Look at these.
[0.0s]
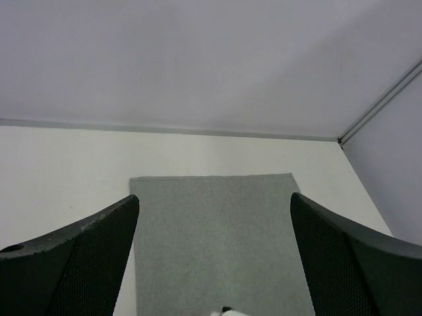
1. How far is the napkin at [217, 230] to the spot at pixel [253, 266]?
Just about 0.116 meters.
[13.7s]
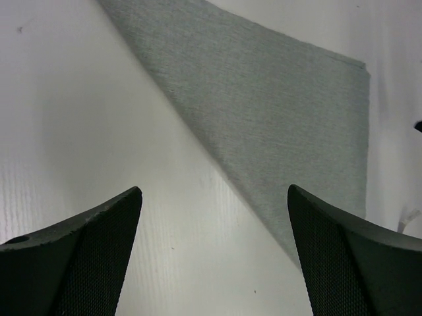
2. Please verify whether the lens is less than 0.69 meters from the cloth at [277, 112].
Yes.
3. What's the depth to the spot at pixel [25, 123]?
0.199 meters, roughly.
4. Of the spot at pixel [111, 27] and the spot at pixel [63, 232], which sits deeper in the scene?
My answer is the spot at pixel [111, 27].
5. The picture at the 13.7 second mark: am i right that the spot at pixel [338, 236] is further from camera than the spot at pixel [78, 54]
No.
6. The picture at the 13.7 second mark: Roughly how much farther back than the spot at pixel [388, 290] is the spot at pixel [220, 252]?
Something like 0.233 meters.
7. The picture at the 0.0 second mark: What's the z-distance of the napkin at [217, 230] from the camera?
Roughly 0.627 meters.
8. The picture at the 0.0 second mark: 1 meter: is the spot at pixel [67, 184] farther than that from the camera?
No.
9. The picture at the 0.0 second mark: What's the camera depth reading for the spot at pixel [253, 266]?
Somewhere near 0.603 meters.
